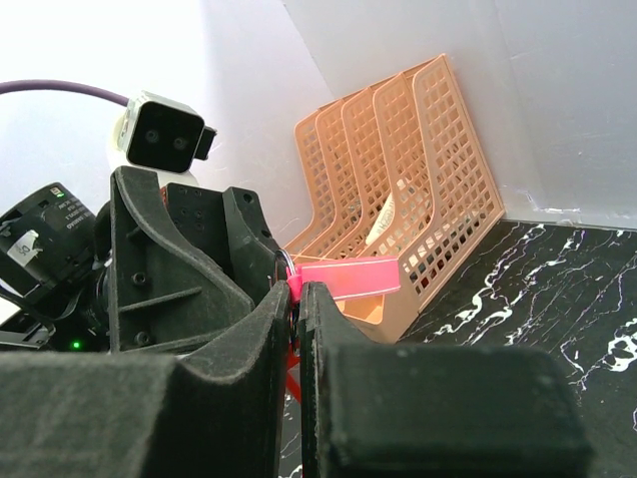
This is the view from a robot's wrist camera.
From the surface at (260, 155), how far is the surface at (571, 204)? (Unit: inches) 21.5 inches
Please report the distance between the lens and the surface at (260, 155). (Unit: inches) 31.3 inches
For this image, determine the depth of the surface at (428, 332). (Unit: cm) 51.0 centimetres
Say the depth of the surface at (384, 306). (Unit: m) 0.511 metres
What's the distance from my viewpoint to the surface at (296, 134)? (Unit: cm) 79.4 centimetres
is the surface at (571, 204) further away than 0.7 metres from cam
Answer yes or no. No
